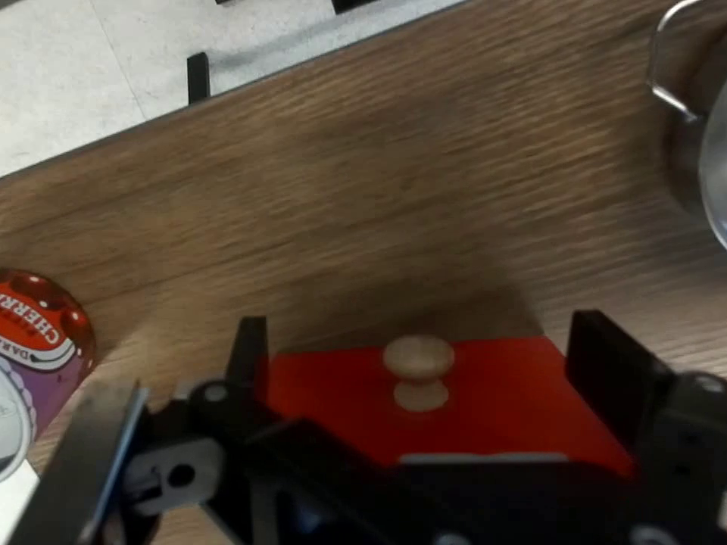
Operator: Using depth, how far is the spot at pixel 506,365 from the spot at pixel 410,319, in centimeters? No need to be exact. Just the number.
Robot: 4
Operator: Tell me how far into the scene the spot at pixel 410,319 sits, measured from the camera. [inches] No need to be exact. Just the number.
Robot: 9
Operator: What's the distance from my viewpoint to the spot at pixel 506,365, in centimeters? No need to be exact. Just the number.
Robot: 21
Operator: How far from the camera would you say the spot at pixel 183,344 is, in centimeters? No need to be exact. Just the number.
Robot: 24
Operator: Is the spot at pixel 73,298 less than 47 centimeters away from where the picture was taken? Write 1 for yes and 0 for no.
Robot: 1
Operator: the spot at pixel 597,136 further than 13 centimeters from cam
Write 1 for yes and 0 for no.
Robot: 1
